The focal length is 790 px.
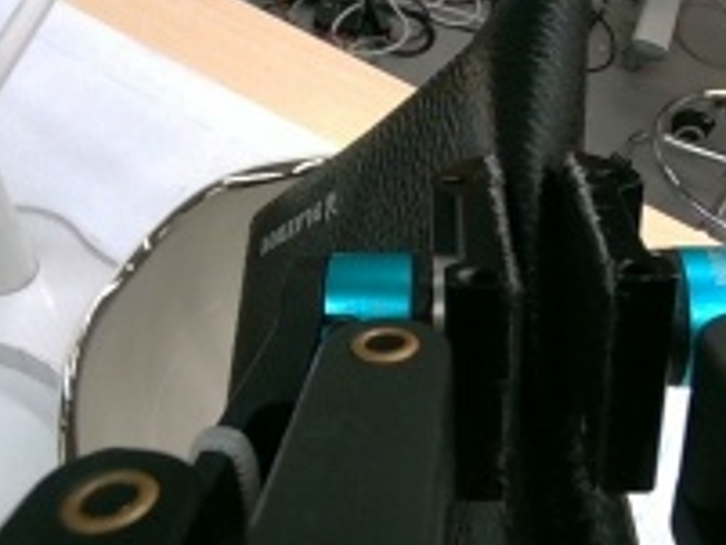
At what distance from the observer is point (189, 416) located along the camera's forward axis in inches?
8.70

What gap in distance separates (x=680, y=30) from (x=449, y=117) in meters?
1.519

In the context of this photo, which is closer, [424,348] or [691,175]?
[424,348]

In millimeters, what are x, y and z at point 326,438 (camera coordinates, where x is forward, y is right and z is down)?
(65, -3, 13)

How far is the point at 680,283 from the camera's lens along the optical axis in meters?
0.085

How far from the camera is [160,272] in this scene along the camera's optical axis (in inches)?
8.01

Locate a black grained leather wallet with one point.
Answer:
(496, 160)

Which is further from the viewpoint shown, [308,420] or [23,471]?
[23,471]

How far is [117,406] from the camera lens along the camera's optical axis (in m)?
0.197

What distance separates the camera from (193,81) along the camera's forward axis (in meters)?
0.365

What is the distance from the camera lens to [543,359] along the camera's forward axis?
0.104m

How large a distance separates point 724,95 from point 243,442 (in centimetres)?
126.8

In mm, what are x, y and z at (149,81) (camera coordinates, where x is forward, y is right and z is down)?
(363, -93, -85)

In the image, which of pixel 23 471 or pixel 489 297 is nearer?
pixel 489 297

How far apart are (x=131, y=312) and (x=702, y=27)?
1.548 meters

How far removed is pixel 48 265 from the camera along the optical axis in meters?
0.286

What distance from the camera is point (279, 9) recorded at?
1.410 metres

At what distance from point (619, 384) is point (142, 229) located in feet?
0.839
